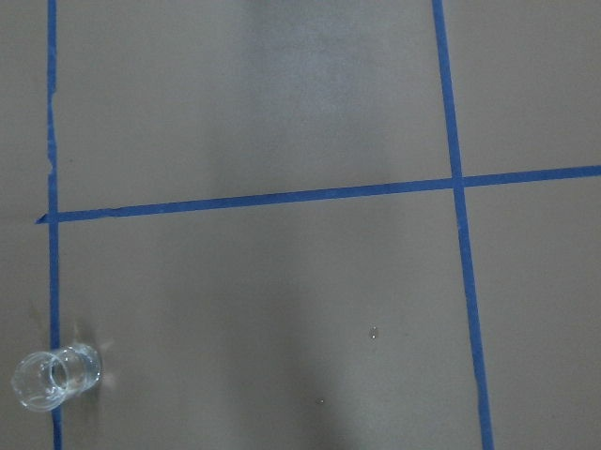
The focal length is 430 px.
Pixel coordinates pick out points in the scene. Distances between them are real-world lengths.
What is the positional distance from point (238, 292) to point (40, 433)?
0.780 ft

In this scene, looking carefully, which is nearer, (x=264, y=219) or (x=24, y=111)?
(x=264, y=219)

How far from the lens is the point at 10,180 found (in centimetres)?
44.5

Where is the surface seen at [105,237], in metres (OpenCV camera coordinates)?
(-0.195, 0.014, 0.432)

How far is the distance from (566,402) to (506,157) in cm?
22.9

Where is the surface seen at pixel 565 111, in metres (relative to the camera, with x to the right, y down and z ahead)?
(0.251, -0.107, 0.411)

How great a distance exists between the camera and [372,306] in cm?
40.8

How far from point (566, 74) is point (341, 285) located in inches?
11.63

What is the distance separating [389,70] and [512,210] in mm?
178

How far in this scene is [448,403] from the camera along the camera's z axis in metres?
0.395

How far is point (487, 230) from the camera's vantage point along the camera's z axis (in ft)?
1.333

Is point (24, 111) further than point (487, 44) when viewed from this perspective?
Yes

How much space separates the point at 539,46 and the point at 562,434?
36.2 centimetres

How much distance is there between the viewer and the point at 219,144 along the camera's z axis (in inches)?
17.02

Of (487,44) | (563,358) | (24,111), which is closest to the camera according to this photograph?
(563,358)

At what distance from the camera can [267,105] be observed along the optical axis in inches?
17.02

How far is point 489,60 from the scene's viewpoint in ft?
1.379

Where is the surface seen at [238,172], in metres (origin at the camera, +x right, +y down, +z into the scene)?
(-0.063, -0.051, 0.428)

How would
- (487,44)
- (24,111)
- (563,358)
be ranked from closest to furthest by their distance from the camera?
(563,358)
(487,44)
(24,111)

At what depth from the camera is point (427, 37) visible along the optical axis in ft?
1.401

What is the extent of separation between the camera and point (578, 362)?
390 millimetres

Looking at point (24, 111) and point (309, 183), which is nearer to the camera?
point (309, 183)

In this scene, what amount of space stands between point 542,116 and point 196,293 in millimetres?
371
